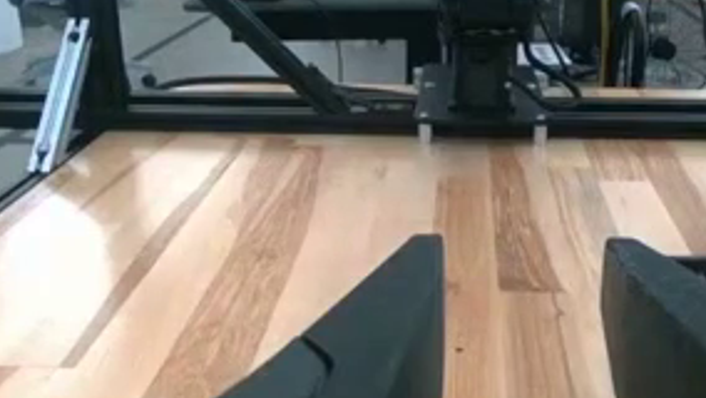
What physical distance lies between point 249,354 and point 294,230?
15.3 centimetres

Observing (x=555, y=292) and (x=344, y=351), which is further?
(x=555, y=292)

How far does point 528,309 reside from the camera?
1.520 ft

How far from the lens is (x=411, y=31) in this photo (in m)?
1.042

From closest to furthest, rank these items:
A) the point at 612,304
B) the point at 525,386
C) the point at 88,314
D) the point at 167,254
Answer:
the point at 612,304 → the point at 525,386 → the point at 88,314 → the point at 167,254

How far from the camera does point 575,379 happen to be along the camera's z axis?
40.1 cm

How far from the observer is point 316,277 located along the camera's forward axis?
1.660 feet

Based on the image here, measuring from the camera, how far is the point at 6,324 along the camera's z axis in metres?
0.467

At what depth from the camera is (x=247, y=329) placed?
17.90 inches

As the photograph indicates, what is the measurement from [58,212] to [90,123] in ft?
0.567

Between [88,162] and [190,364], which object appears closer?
[190,364]

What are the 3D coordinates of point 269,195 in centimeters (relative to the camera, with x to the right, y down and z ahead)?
(-6.1, -0.4, 63.0)

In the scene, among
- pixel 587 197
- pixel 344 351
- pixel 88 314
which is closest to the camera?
pixel 344 351

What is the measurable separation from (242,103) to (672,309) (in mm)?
761

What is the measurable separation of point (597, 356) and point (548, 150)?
1.043 feet

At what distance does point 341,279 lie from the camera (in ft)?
1.657

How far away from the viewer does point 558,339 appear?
435 millimetres

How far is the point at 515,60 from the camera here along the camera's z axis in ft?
2.682

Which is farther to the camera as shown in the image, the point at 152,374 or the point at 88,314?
the point at 88,314

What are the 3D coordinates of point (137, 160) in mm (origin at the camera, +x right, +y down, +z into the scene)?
(-179, -34, 707)

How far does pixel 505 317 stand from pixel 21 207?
36.6cm

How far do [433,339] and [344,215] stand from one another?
50.4 cm

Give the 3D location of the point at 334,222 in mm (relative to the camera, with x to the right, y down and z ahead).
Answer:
(-11, 16, 579)
